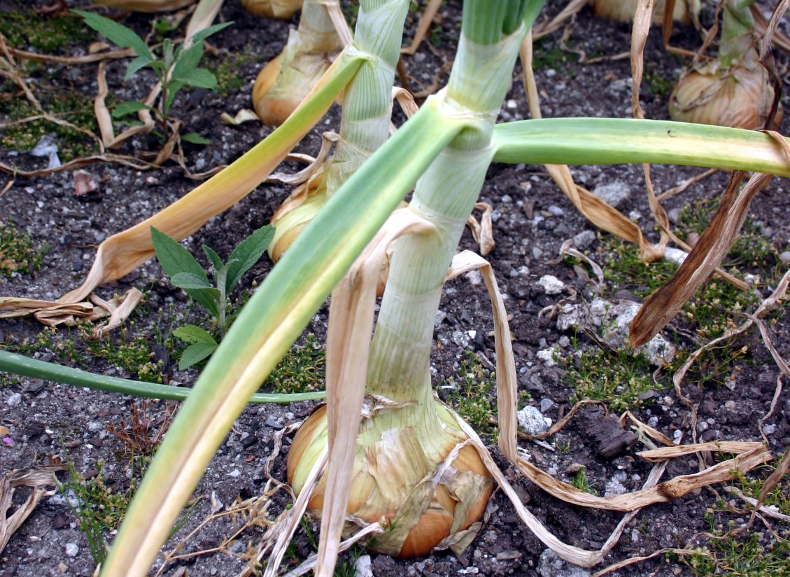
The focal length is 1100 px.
Input: Which one's nearer, the tiny green sprout located at x=163, y=68 or the onion bulb located at x=403, y=476?
Output: I'd say the onion bulb.
Input: Quick one: depth of the small weed leaf located at x=182, y=264? In inches, please.
Output: That's 21.1 inches.
Input: Hey, which is nearer the camera, the surface at x=594, y=271 or the shriveled leaf blade located at x=697, y=261?
Output: The closer one is the shriveled leaf blade located at x=697, y=261.
Input: Which is nearer to us in this shot, the surface at x=732, y=101 or the surface at x=770, y=380?
Output: Closer: the surface at x=770, y=380
Input: From this vantage point, how far off is the surface at x=24, y=148? In inches, please.
Output: The surface at x=24, y=148 sits about 27.4 inches away.
Input: The shriveled leaf blade located at x=697, y=261 from the tiny green sprout located at x=163, y=68, distance? In inches, please.
Output: I'd say 13.5 inches.
Input: What's the distance between the onion bulb located at x=403, y=476 and the surface at x=770, y=380? In inches, please.
Output: Roughly 9.4 inches in a straight line.
